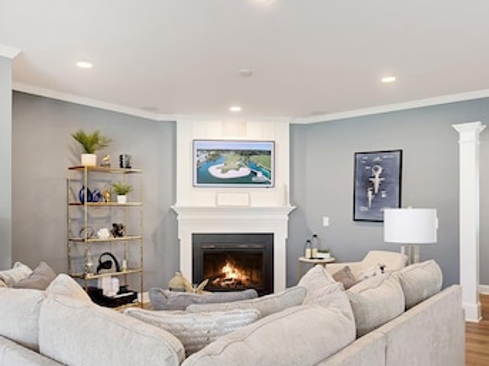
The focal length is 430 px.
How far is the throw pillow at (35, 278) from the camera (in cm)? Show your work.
Edges: (16, 288), (46, 262)
Actual size ≈ 22.6 cm
Size in the image = √((46 - 16)² + (288 - 262)²) = 40 px
Distance = focal length · actual size / size in the image = 430 · 22.6 / 40 = 242.9 cm
